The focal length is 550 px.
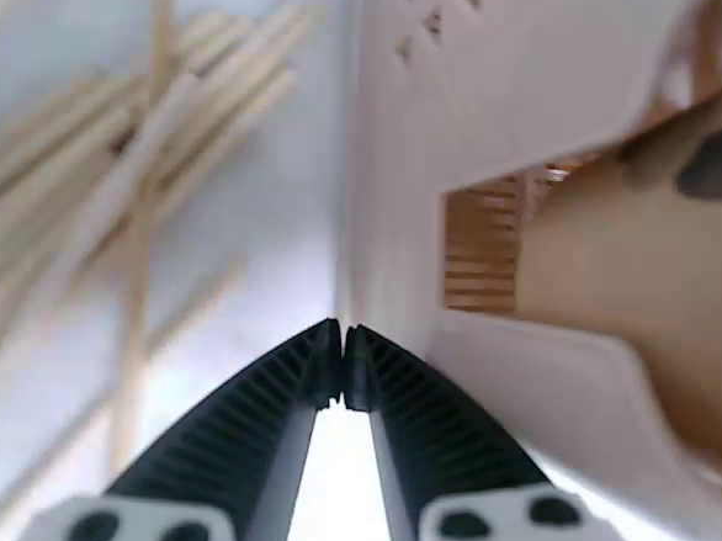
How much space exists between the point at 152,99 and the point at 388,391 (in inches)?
3.79

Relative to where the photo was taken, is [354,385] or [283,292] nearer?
[354,385]

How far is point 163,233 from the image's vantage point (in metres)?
0.148

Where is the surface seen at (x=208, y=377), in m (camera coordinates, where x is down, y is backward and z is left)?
(0.029, -0.153, 0.041)

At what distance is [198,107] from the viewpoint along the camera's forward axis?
0.487ft

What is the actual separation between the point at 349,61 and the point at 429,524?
0.129m

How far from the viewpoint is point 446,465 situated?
9.0 cm

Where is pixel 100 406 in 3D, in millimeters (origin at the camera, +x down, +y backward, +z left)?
(35, -144, 66)

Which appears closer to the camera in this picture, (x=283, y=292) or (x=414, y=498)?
(x=414, y=498)

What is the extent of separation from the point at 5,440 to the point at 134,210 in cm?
6.4

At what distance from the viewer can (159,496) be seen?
8.3 cm

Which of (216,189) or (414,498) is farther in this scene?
(216,189)

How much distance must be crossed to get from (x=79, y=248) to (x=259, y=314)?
0.048 metres

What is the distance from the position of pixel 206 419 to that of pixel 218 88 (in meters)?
0.091

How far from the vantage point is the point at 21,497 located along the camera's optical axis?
5.47 inches

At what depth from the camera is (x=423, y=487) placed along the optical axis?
0.281 feet

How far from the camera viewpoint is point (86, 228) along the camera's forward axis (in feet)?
0.462

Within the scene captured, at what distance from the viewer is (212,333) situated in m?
0.153

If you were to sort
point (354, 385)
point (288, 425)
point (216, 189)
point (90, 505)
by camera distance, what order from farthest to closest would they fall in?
1. point (216, 189)
2. point (354, 385)
3. point (288, 425)
4. point (90, 505)

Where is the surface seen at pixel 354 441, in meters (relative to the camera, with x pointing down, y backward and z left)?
(0.050, -0.163, 0.002)

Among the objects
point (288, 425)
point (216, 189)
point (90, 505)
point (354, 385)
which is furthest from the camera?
point (216, 189)

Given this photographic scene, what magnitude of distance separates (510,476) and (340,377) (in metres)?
0.054

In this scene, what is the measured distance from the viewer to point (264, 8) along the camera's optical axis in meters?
0.154
